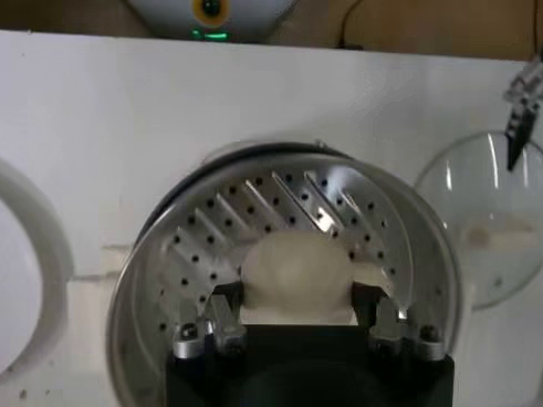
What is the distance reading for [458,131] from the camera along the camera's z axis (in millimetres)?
518

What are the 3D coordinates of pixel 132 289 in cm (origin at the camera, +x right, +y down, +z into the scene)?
(-10.8, 6.6, 28.2)

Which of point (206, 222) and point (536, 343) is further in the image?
point (536, 343)

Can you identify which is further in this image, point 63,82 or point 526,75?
point 63,82

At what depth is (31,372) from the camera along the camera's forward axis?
0.481 m

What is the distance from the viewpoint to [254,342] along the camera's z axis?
0.503 feet

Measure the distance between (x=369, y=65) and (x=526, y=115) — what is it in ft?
0.695

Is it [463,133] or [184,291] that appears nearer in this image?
[184,291]

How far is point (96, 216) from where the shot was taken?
45.1 cm

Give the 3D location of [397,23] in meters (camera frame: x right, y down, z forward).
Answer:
(0.429, -0.612, 1.220)

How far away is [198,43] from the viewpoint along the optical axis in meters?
0.434

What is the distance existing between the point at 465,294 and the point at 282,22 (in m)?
1.055

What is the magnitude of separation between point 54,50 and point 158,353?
1.128 feet

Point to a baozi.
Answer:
[294, 269]

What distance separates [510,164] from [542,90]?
69mm

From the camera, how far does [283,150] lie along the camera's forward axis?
31.2cm

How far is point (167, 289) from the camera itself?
33.3 cm

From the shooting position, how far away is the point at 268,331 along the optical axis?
0.160m
